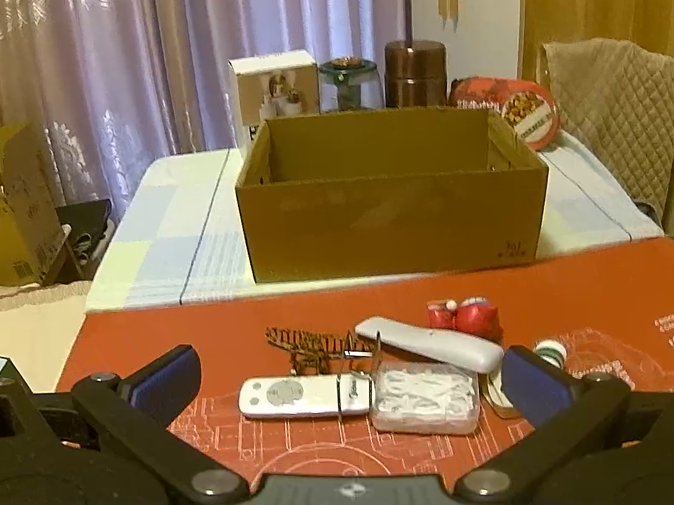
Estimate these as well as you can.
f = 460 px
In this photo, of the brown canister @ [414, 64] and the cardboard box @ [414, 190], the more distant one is the brown canister.
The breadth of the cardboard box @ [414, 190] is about 32.7 cm.
